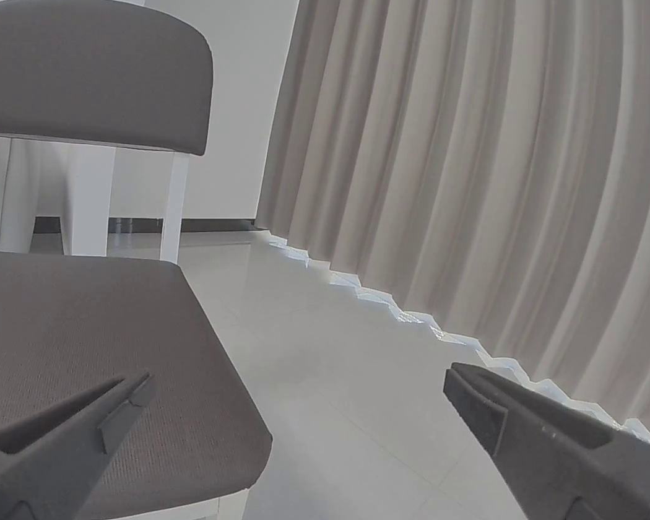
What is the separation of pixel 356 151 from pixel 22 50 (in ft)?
4.99

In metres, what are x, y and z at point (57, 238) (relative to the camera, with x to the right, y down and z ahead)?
(-1.310, -0.069, 1.251)

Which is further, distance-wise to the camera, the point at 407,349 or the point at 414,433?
the point at 407,349

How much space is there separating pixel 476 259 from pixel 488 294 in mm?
168

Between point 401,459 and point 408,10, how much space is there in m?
1.86

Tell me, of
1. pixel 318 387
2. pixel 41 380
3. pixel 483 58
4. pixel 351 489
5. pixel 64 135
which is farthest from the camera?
pixel 483 58

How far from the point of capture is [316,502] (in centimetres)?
58.1

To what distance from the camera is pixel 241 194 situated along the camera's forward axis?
202.9 cm

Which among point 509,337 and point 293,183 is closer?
point 509,337

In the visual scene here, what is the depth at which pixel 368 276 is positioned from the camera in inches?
63.40

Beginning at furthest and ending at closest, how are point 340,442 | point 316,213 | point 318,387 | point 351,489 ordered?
point 316,213
point 318,387
point 340,442
point 351,489

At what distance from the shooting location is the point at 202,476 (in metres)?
0.18

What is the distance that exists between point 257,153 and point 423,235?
1.22 m

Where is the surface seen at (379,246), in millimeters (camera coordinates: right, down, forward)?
(265, -61, 1561)

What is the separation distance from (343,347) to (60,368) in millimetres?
1024

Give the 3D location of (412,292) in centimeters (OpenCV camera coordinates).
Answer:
(39.9, 15.2, 145.5)

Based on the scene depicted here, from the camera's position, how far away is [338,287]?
1686mm

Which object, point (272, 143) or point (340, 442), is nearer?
point (340, 442)

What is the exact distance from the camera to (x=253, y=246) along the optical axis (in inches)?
77.65

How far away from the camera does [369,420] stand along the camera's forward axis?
0.85m

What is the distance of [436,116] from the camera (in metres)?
1.35

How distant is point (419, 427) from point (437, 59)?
4.841ft

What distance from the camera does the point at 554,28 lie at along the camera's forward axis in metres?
0.94
